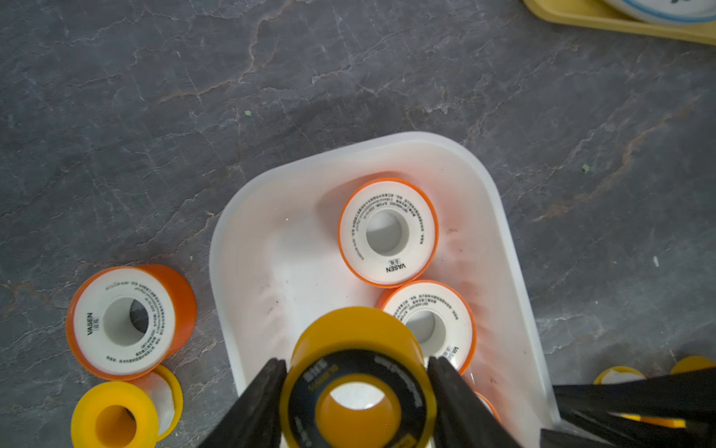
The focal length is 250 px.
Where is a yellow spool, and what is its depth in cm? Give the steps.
Pixel: (359, 346)
Edge pixels: (286, 377), (427, 377)
Size in the image = 427 - 286 = 141 px
True size ~ 4.6 cm
Depth = focal length * true size / size in the image = 250 * 4.6 / 141 = 8.2 cm
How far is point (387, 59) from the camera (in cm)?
20.7
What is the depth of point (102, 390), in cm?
16.5
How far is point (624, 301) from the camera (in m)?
0.211
